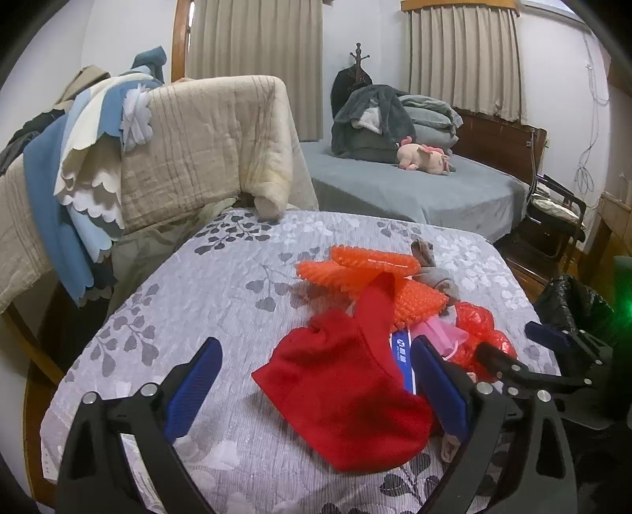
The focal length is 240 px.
estimated depth of the red cloth near 347,399: 13.2 centimetres
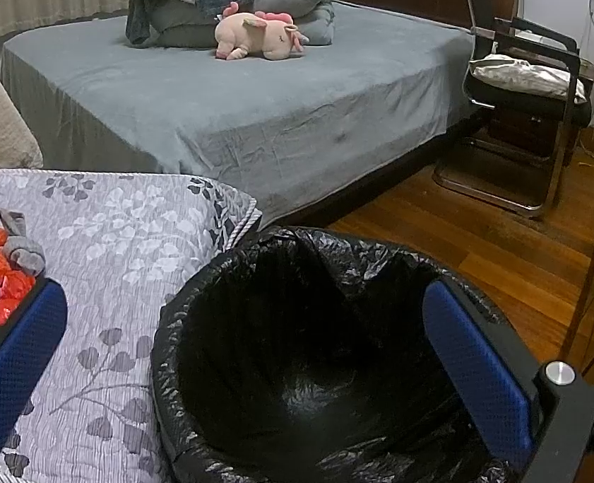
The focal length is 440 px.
estimated depth of the black liner near 313,258: 46.5 centimetres
